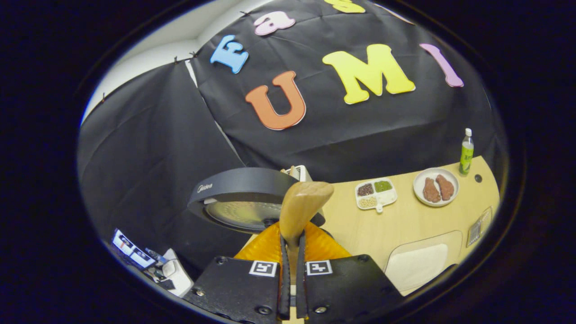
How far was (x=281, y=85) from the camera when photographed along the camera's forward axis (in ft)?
1.962

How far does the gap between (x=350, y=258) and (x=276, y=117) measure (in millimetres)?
721

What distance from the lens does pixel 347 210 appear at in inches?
19.64

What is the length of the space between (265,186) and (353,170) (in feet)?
2.144

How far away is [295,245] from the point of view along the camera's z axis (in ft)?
0.352

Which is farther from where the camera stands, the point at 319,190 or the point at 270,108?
the point at 270,108

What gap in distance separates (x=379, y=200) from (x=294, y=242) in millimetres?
477

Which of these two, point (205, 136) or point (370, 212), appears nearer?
point (370, 212)

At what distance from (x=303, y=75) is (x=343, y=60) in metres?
0.206

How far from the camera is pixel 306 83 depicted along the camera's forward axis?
0.557 meters

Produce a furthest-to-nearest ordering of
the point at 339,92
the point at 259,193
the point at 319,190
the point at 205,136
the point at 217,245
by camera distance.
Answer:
the point at 217,245 > the point at 205,136 > the point at 339,92 > the point at 259,193 > the point at 319,190

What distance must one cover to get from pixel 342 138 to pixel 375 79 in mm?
362

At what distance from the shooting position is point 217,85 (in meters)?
0.666

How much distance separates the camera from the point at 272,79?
592 mm

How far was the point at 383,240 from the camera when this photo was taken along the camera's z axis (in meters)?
0.307

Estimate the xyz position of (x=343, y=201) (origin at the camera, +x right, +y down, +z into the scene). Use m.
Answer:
(0.225, 0.172, 0.552)

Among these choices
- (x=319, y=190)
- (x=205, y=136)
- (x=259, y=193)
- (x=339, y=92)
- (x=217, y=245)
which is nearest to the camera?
(x=319, y=190)

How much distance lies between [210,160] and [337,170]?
0.735 m

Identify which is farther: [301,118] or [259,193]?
[301,118]

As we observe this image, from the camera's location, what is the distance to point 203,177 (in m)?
0.840

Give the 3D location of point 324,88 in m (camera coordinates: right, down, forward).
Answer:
(0.158, -0.385, 0.546)

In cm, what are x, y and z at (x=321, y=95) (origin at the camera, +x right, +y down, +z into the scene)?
(14.5, -35.2, 56.9)

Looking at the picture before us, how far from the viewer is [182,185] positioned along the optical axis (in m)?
0.822
